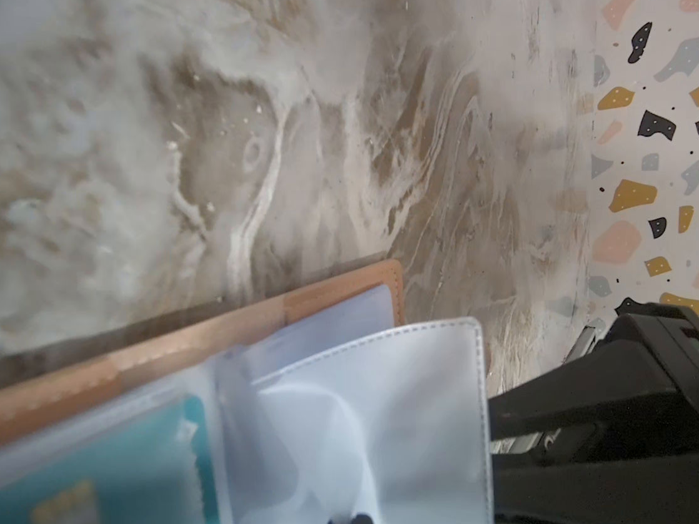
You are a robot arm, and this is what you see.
Depth comparison of the spot at column 565, row 85 and the spot at column 588, row 103: the farther is the spot at column 588, row 103.
In camera coordinates, the spot at column 325, row 34 has a depth of 5.1 inches.
Comparing how far the spot at column 696, row 162 and the spot at column 389, row 295 are from the camera, the farther is the spot at column 696, row 162.
Comparing the spot at column 182, row 98 and the spot at column 539, row 280, the smaller distance from the camera belongs to the spot at column 182, row 98.
The spot at column 696, row 162 and the spot at column 565, row 85 are 11.1 inches apart.
The spot at column 182, row 98 and the spot at column 325, row 34 sit about 2.2 inches from each other.
